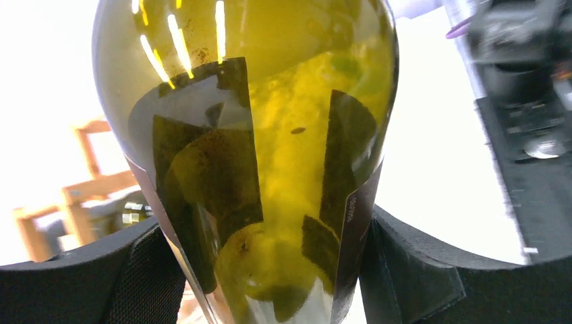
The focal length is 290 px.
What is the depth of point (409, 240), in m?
0.09
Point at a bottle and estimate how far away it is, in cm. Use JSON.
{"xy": [247, 84], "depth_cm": 5.6}
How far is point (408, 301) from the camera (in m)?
0.08
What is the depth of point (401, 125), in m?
0.43
